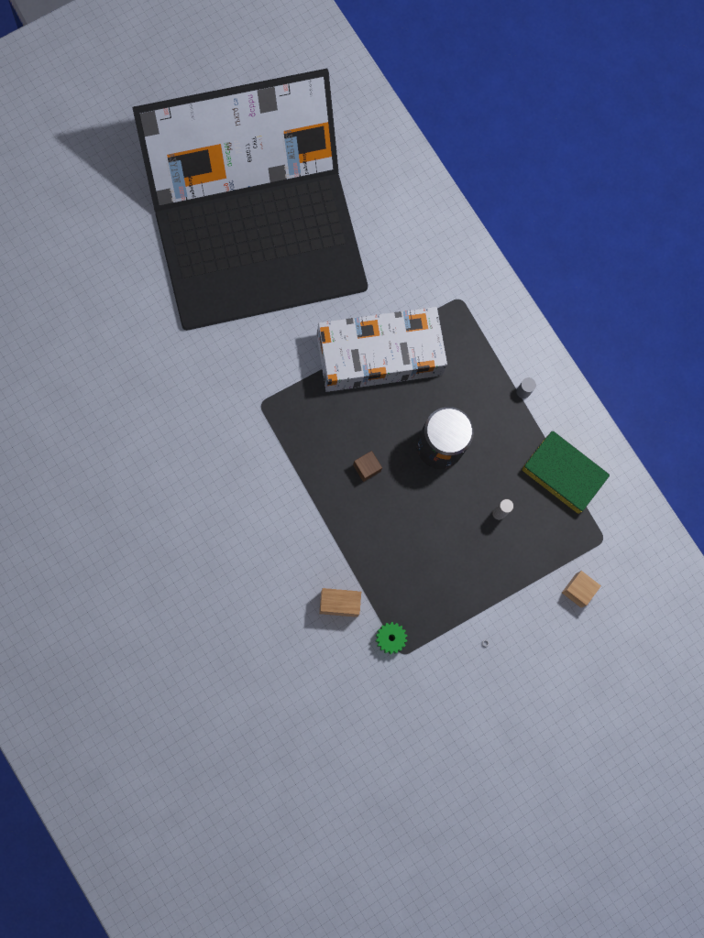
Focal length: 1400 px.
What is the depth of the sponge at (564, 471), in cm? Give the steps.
Physical size ≈ 11.1 cm
Opposite edges: (537, 450), (594, 494)
Apparent size = √((594 - 537)² + (494 - 450)²) = 72 px
Depth = focal length · physical size / apparent size = 1400 · 11.1 / 72 = 215.8 cm
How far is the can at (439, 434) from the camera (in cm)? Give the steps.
Physical size ≈ 7.2 cm
Opposite edges: (423, 426), (466, 449)
Apparent size = √((466 - 423)² + (449 - 426)²) = 49 px
Depth = focal length · physical size / apparent size = 1400 · 7.2 / 49 = 205.7 cm
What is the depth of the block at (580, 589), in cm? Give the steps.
Physical size ≈ 4.3 cm
Opposite edges: (572, 600), (590, 577)
Apparent size = √((590 - 572)² + (600 - 577)²) = 29 px
Depth = focal length · physical size / apparent size = 1400 · 4.3 / 29 = 207.6 cm
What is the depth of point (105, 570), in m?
2.108
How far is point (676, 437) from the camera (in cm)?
305.7
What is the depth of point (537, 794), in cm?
208.8
